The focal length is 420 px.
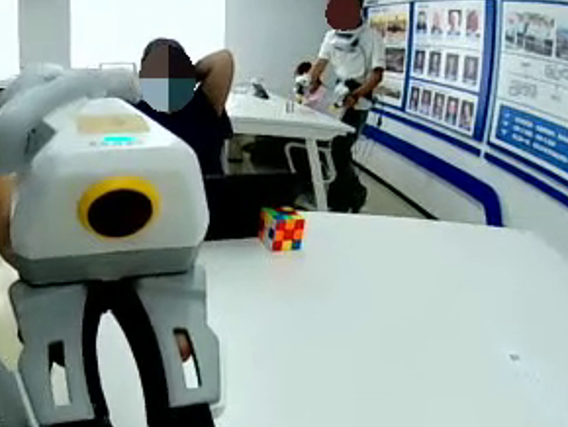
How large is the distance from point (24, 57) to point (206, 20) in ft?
6.762

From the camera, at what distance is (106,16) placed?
3.870 metres

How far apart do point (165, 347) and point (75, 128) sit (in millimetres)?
90

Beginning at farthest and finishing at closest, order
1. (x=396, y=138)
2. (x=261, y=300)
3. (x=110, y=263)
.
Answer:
(x=396, y=138) → (x=261, y=300) → (x=110, y=263)

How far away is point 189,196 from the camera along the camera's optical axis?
0.143 m

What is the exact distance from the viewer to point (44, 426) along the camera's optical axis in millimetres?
113

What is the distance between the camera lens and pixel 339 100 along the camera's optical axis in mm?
2597

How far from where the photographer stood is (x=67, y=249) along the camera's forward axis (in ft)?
0.436

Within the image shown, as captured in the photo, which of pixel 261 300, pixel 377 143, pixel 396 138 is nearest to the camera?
pixel 261 300

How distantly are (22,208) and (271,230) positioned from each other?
1.850 ft

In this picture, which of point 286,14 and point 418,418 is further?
point 286,14

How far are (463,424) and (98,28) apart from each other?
4682 mm

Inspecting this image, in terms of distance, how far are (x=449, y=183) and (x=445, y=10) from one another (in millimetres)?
1407

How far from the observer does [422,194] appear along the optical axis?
11.649ft

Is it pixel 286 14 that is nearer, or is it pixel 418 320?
pixel 418 320

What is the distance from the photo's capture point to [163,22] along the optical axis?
4068 millimetres

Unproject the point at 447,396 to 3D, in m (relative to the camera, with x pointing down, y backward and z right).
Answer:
(0.192, -0.415, 0.199)

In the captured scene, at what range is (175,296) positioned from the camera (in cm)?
16.6

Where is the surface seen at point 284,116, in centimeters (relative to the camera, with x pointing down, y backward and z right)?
(-55.7, -236.0, 2.5)

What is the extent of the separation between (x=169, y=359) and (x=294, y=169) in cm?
240.3

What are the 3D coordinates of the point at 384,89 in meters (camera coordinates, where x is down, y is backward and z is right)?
(-1.265, -4.046, 1.084)

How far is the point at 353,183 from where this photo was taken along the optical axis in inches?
109.91

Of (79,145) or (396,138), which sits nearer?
(79,145)
